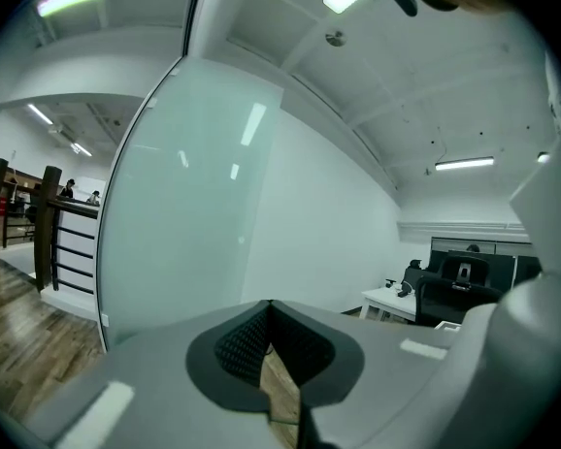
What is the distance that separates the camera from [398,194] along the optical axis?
3707 millimetres

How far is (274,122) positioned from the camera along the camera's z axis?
107.6cm

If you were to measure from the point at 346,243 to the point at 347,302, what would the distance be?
981mm

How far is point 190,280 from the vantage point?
74.2 cm

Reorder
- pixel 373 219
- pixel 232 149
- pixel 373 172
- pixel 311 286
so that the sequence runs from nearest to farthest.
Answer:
pixel 232 149
pixel 311 286
pixel 373 219
pixel 373 172

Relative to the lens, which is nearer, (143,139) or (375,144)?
(143,139)

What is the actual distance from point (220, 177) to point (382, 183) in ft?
11.921

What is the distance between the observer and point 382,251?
2797 mm

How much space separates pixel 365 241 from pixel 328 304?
1236 millimetres

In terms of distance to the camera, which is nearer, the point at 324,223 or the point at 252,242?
the point at 252,242

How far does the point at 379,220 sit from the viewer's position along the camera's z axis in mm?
2710

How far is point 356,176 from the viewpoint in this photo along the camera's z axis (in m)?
2.266

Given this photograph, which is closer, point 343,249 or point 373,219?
point 343,249

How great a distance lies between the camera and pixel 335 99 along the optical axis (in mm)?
2216

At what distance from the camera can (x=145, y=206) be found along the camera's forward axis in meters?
0.630

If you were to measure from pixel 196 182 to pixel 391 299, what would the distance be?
5.377 feet

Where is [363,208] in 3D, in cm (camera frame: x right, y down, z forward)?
(141.5, -28.4, 232.8)

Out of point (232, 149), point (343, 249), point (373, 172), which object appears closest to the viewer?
point (232, 149)

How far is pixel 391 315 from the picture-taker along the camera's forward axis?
5.221 ft

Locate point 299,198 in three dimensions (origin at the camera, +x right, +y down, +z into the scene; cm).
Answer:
(20.7, -28.5, 156.8)

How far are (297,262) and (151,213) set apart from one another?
1.357 meters

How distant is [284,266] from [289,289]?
28.0 cm

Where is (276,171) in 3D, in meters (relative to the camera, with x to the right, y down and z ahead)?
(-0.040, -0.539, 1.422)
